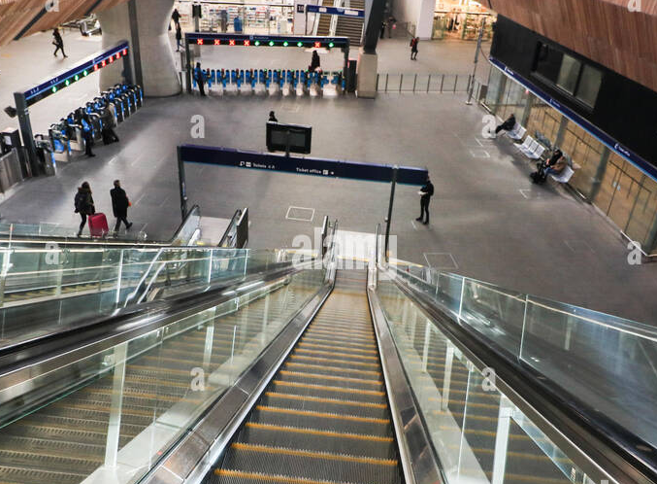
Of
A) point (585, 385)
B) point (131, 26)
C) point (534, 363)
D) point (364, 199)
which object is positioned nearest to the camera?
point (585, 385)

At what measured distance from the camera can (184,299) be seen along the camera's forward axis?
5.80 metres

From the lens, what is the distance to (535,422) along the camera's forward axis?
2655 mm

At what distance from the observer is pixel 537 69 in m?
22.9

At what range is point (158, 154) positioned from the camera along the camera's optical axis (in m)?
20.9

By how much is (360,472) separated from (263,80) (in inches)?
1033

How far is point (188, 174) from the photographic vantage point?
19705 mm

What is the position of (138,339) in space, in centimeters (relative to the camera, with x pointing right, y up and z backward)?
(-108, -56, -364)

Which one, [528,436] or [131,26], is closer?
[528,436]

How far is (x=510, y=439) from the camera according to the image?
288 cm

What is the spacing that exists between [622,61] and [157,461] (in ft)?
44.4

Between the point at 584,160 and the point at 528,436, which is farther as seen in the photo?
the point at 584,160

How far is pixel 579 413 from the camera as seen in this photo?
2612 mm

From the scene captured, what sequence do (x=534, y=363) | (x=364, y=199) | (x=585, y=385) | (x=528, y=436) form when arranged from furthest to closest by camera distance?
(x=364, y=199), (x=534, y=363), (x=585, y=385), (x=528, y=436)

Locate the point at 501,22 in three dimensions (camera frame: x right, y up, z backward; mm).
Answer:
(6879, 8580, -26162)

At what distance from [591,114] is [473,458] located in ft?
58.4

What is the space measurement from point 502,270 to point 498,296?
9636 millimetres

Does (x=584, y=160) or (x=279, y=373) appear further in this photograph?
(x=584, y=160)

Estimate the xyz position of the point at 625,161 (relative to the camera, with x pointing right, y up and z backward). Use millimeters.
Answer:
(7990, 2107, -17299)

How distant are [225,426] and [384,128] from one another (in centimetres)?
2118

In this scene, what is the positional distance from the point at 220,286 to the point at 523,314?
3378 mm

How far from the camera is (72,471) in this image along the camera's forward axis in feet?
8.98

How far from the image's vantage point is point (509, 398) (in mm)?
3000
